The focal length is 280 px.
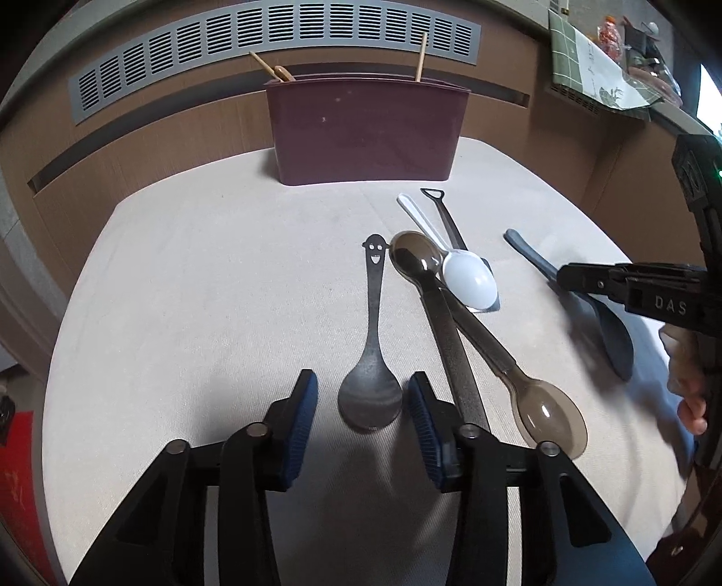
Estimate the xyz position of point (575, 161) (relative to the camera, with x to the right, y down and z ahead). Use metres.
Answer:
(0.567, -0.380, 0.503)

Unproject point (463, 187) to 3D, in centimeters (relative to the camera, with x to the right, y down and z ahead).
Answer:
(10.6, -12.2, 26.0)

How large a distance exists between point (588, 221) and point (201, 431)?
42.5 cm

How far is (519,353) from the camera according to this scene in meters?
0.14

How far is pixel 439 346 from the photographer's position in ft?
0.46

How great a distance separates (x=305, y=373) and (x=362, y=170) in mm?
205

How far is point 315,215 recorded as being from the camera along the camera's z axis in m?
0.21

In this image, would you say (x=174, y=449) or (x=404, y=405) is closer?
(x=174, y=449)

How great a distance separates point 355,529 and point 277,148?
0.28 m

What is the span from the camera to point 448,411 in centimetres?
8.6

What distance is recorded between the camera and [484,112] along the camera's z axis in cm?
36.1

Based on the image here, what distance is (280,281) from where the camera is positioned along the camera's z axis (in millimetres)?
166

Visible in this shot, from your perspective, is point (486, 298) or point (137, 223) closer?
point (486, 298)

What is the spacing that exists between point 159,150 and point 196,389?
332 millimetres

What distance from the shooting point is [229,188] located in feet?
0.81

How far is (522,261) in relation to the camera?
190 mm

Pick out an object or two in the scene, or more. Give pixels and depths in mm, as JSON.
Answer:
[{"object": "cloth-covered table", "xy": [203, 293], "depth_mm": 158}, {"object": "long dark utensil", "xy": [451, 342], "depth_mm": 140}, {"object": "white spoon", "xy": [469, 280], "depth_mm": 160}, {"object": "blue spoon", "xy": [527, 252], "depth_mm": 193}, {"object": "translucent brown spoon", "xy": [551, 415], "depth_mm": 105}, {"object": "maroon utensil holder", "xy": [366, 130], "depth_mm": 212}]

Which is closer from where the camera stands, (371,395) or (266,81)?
(371,395)
